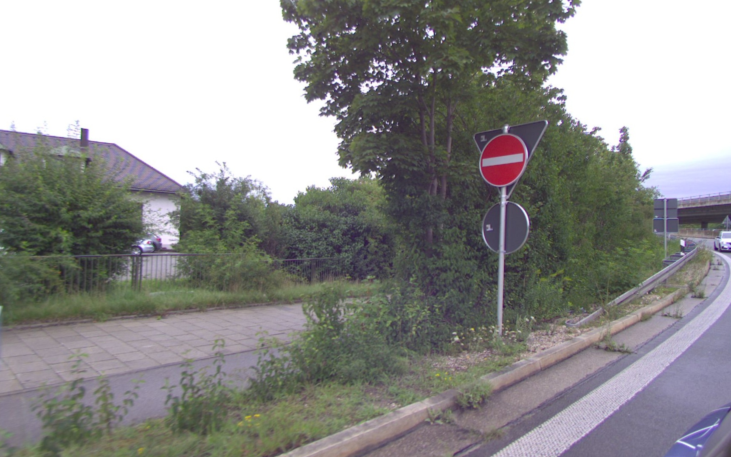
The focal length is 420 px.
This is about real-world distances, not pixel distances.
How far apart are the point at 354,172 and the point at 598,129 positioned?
8444 mm

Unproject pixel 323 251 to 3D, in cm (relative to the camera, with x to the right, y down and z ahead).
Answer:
(-150, 80, 1502)

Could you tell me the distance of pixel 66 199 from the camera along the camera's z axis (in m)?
8.10

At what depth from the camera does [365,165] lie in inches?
229

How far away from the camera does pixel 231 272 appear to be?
399 inches

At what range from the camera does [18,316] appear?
635cm

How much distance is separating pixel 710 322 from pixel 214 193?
11.9 metres

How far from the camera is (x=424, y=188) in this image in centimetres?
647

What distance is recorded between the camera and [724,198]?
66.0 meters

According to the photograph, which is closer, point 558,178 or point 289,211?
point 558,178

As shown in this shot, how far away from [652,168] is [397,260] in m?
19.7

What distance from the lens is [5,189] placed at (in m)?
7.54

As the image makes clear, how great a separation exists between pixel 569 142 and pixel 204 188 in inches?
385

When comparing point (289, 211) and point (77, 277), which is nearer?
point (77, 277)

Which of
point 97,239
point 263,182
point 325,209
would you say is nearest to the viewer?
point 97,239

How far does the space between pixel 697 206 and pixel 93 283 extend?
94174mm

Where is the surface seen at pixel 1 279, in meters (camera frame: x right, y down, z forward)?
(-5.52, 0.74, 6.20)

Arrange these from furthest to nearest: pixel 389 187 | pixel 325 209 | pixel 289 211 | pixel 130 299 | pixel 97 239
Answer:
pixel 325 209 → pixel 289 211 → pixel 97 239 → pixel 130 299 → pixel 389 187

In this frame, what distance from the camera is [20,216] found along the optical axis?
25.7 ft

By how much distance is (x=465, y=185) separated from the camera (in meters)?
7.37

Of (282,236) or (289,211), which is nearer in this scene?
(282,236)

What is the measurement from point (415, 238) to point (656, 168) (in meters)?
19.6

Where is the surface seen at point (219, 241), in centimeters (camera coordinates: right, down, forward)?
(-410, 35, 1165)
